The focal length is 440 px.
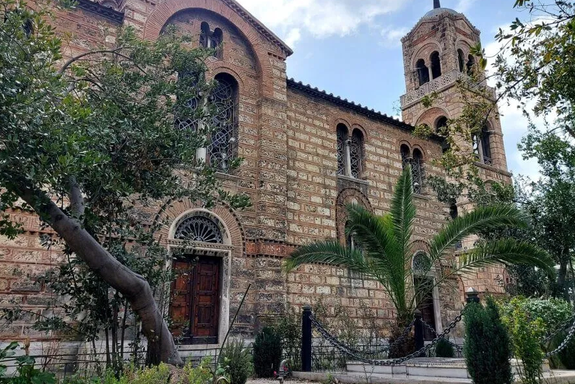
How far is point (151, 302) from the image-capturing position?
6072 mm

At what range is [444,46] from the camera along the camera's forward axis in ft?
63.2

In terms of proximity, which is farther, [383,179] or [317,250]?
[383,179]

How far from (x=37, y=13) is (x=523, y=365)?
794 cm

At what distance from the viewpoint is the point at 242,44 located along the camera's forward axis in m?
12.1

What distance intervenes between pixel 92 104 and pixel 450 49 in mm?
16553

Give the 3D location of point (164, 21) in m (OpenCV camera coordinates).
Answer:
(-2.90, -4.03, 10.50)

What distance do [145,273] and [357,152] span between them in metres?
8.85

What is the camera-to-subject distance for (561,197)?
1254 centimetres

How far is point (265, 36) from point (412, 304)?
8045 mm

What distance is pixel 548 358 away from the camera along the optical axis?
833 centimetres

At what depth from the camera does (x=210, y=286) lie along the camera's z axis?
9.81 metres

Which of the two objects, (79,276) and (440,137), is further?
(440,137)

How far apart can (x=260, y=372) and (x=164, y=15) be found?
827cm

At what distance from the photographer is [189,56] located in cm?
762

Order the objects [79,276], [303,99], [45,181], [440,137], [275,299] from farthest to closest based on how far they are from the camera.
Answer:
[440,137], [303,99], [275,299], [79,276], [45,181]

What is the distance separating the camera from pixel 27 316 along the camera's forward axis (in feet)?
25.0

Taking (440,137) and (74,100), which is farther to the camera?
(440,137)

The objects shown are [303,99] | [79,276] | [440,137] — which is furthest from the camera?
[440,137]

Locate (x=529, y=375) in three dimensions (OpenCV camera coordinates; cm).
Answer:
(328, 248, 601)

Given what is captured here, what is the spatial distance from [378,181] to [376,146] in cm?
124

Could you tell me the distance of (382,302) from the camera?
1268 centimetres

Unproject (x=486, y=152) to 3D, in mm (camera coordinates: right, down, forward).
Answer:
(8179, -1620, 18163)
